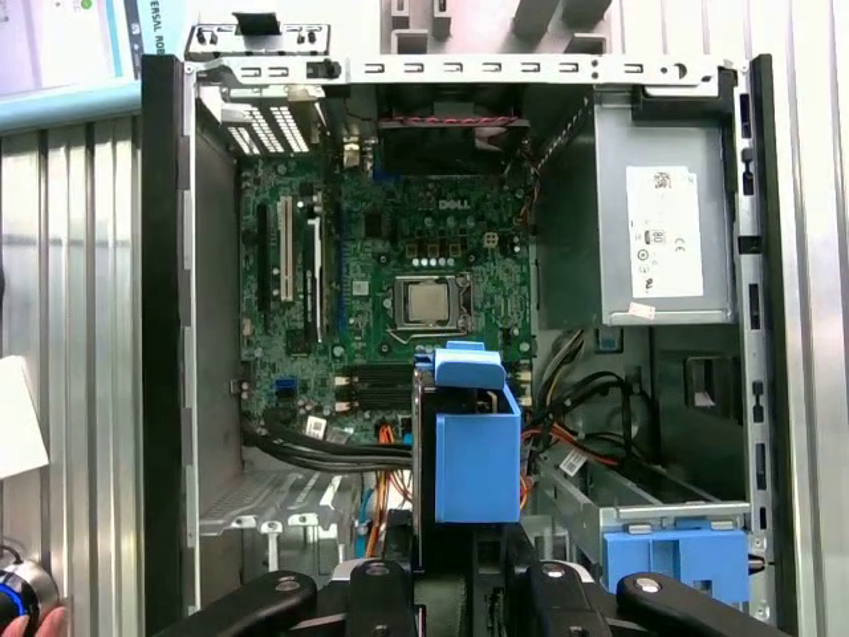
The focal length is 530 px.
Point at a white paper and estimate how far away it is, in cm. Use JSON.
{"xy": [21, 445], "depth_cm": 44.0}
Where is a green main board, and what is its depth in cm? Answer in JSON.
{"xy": [455, 228], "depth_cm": 44.6}
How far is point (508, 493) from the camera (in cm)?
12.0
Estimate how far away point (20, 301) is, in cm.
44.8
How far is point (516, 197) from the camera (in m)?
0.450
